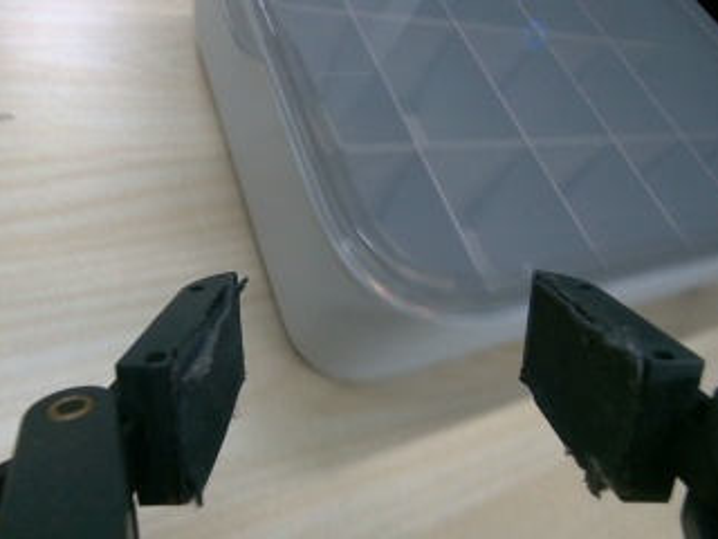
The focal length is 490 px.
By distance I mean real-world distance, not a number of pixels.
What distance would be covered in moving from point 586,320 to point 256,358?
13.7 cm

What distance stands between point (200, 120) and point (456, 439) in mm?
189

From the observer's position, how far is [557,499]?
8.40 inches

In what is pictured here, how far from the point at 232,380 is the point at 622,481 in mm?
67

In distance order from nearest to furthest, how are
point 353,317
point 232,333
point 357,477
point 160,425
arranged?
point 160,425
point 232,333
point 353,317
point 357,477

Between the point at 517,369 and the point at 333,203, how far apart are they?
146 millimetres

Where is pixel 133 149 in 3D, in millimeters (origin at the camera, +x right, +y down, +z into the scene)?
(-100, -53, 213)

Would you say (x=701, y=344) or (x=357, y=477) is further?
(x=701, y=344)

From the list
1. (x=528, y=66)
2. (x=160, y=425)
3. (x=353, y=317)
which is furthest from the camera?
(x=528, y=66)

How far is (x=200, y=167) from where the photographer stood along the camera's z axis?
222 millimetres

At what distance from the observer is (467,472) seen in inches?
7.99

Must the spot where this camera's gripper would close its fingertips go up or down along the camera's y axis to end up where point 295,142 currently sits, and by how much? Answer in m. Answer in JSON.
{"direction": "up", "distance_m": 0.046}

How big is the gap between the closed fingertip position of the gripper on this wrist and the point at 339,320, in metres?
0.050

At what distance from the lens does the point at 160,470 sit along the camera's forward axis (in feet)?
0.225

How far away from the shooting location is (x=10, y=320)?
0.163 metres

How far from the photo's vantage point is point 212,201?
21.6 centimetres

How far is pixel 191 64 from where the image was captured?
0.820 feet

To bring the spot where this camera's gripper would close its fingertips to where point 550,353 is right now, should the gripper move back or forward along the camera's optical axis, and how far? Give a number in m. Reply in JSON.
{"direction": "back", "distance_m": 0.023}

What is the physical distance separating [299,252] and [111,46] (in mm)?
159

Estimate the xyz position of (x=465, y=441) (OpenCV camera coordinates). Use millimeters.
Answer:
(46, 74, 209)

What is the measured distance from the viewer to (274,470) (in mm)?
174

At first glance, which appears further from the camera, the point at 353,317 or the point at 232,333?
the point at 353,317

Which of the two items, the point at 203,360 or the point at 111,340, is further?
the point at 111,340

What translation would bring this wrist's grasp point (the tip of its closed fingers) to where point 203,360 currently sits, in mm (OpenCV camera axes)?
(-32, 7, -37)

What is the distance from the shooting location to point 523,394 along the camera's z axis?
0.233m

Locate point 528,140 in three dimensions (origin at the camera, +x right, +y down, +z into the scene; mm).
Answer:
(76, -58, 219)

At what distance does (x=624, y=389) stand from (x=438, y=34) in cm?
20.9
